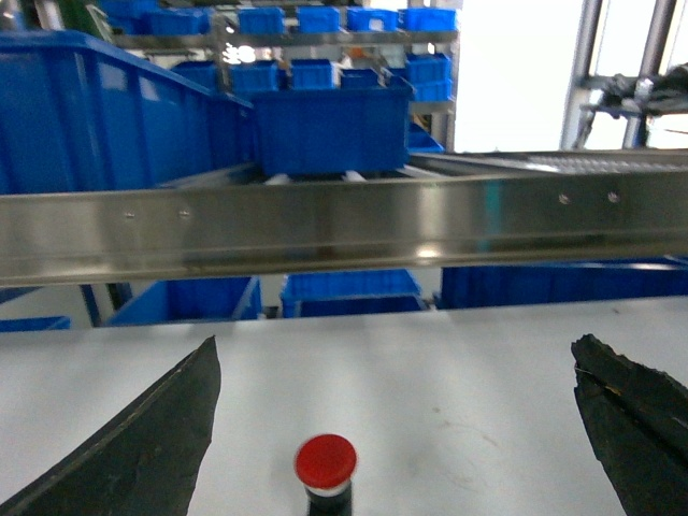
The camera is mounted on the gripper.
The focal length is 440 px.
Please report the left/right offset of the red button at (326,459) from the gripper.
2.4cm left

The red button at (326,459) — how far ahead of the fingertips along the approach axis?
9.3cm

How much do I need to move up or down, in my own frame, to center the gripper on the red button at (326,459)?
16.4cm down

